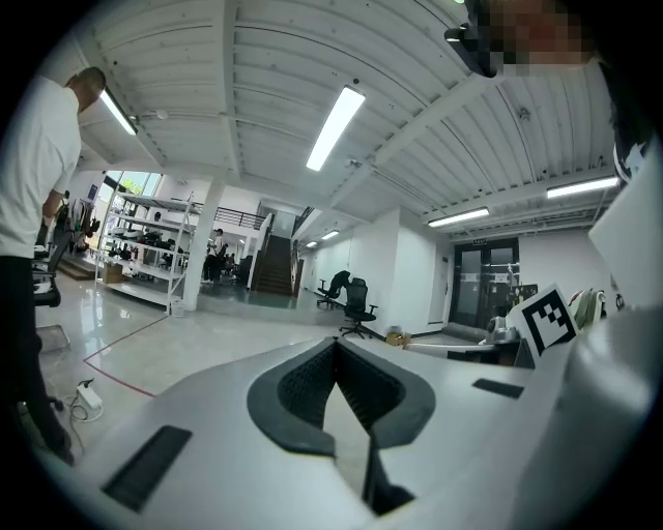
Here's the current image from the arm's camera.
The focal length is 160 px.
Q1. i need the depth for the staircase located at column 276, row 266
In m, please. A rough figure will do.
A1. 5.84 m

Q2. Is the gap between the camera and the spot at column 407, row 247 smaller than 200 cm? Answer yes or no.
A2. No

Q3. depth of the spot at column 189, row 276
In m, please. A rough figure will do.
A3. 2.25 m

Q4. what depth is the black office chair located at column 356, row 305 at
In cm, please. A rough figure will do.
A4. 300 cm

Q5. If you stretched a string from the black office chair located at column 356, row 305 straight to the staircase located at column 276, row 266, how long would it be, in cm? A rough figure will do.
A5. 395 cm

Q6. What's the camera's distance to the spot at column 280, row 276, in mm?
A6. 5467 mm

